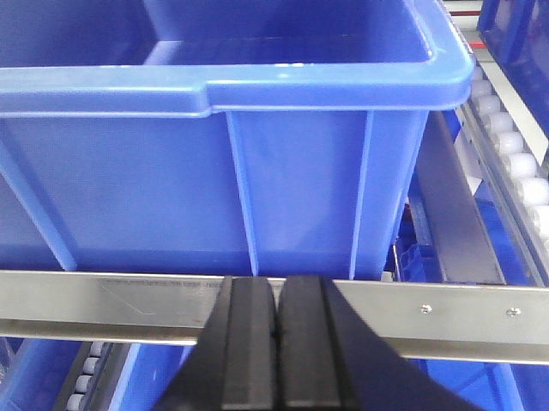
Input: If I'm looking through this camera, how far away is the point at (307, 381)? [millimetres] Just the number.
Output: 75
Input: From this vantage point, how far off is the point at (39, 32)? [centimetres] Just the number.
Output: 43.1
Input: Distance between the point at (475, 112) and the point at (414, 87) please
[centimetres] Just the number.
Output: 37.1
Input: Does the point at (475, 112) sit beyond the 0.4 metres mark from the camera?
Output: Yes
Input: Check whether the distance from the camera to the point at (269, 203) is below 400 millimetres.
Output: Yes
